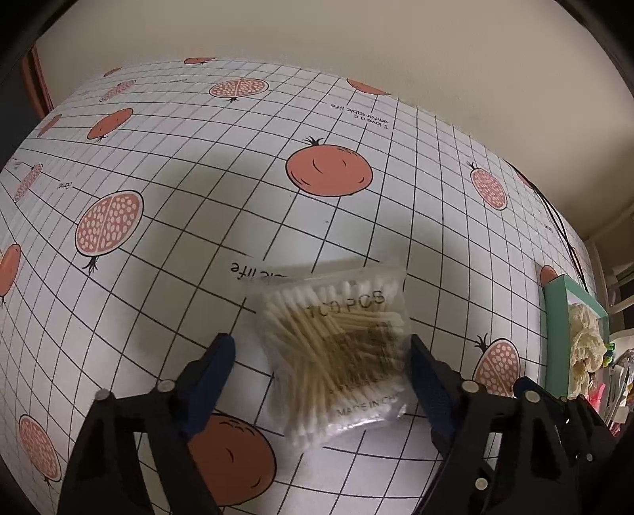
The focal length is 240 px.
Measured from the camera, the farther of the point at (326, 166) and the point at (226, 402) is the point at (326, 166).
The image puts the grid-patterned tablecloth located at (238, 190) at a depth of sixteen centimetres.
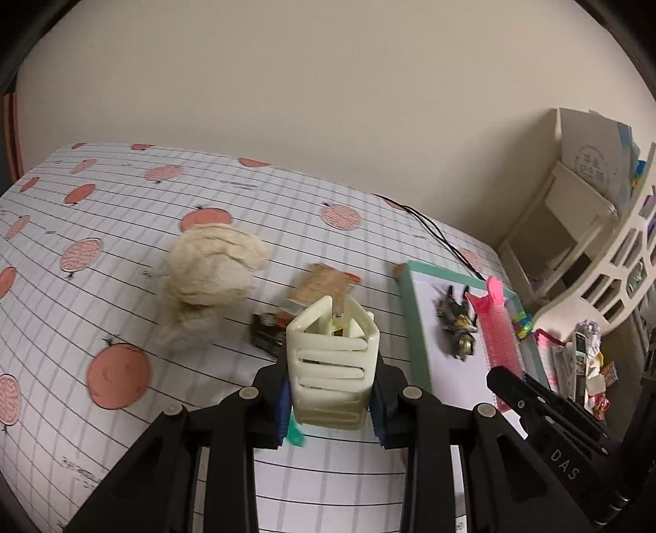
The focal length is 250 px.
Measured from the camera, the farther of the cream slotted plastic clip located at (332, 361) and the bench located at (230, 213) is the bench.
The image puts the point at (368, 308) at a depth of twenty-eight centimetres.
